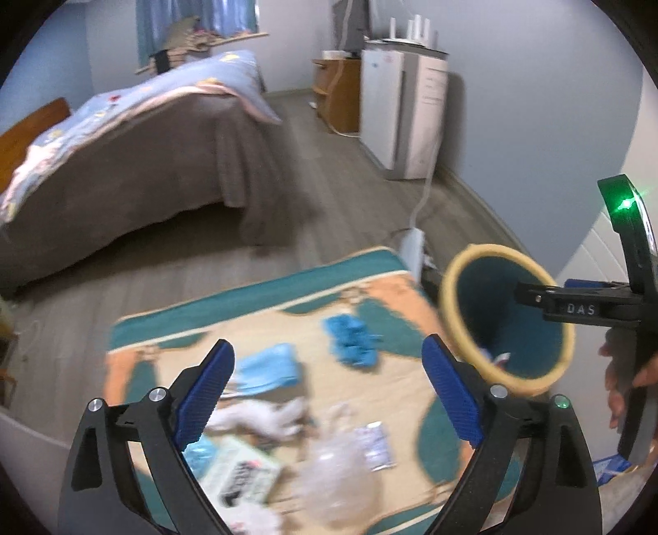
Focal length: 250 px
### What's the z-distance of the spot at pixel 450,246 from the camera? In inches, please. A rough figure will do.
Approximately 30 inches.

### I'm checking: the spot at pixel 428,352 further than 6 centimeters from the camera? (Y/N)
Y

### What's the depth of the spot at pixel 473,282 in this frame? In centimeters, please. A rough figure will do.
The spot at pixel 473,282 sits about 41 centimeters away.

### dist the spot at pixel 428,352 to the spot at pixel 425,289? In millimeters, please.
It's about 547 millimeters.

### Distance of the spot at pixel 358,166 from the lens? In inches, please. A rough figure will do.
Maybe 44 inches.

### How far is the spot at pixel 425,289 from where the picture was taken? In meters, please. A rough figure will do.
0.61 meters or so.

